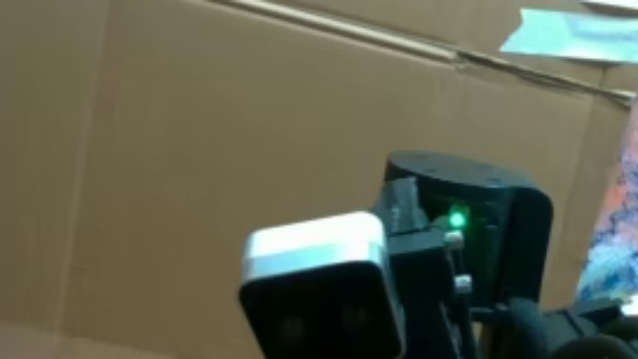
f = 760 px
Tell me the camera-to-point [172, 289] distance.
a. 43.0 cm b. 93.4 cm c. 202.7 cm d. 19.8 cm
b
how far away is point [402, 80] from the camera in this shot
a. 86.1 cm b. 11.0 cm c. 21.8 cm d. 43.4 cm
a
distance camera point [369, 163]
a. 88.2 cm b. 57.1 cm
a
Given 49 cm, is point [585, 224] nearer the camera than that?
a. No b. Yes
a
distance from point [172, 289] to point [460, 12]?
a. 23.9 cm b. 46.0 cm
b
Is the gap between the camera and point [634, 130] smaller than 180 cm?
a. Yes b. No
a
